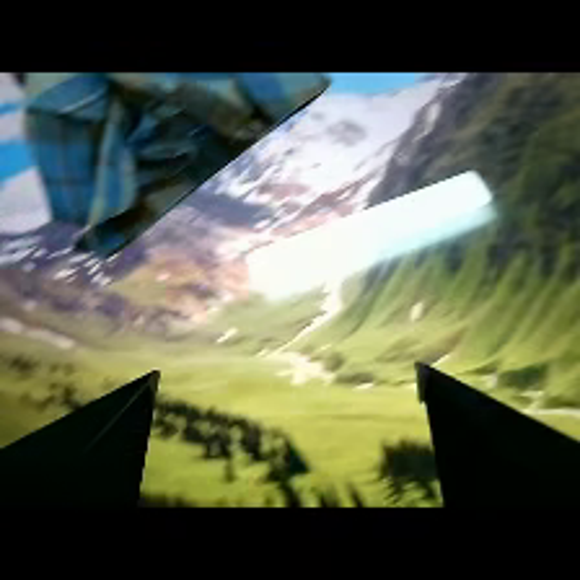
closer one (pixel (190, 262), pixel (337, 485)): pixel (337, 485)
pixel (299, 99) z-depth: 54.2 cm
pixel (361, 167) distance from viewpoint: 53.6 cm
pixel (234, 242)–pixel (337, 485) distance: 21.4 cm
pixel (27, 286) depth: 51.6 cm
